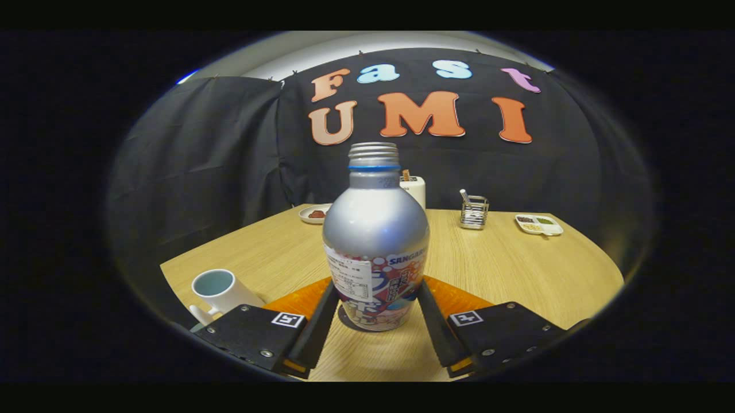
From the image, the width of the bottle located at (376,222) is estimated at 63mm.
